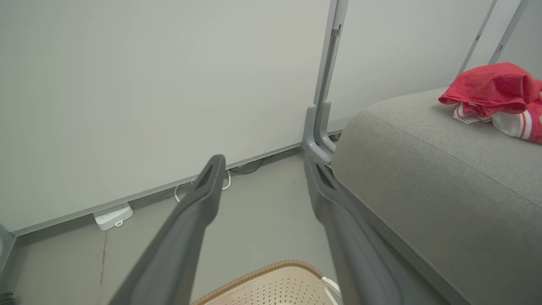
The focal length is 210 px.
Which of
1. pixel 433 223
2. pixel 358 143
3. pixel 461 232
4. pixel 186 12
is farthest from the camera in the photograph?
pixel 358 143

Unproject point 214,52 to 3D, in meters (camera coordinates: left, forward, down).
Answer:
(0.137, 0.505, -0.229)

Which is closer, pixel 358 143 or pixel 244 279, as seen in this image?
pixel 244 279

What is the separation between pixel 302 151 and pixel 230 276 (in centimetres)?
57.5

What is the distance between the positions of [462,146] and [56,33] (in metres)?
0.768

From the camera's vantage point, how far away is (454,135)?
0.392 m

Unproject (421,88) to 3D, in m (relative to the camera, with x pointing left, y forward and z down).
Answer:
(-0.819, 1.104, -0.312)

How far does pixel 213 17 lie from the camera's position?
0.464 m

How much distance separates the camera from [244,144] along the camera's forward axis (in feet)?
2.303

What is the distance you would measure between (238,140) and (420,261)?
1.846ft

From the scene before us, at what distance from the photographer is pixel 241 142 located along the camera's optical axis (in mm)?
689

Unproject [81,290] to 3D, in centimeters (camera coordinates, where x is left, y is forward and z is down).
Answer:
(43.6, 45.0, 33.3)

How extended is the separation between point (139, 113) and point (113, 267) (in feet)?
1.271

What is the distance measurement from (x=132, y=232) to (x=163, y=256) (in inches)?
26.32

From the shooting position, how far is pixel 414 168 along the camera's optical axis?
0.410m

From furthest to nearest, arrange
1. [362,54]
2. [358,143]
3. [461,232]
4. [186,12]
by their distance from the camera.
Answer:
[362,54] → [358,143] → [186,12] → [461,232]

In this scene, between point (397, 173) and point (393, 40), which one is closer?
point (397, 173)

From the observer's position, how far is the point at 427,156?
15.50 inches

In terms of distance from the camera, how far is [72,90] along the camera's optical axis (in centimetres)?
40.4

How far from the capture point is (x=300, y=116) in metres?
0.764

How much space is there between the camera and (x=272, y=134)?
74.2 centimetres

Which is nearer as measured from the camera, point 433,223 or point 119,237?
point 433,223

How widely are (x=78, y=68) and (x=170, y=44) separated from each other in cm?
18.2
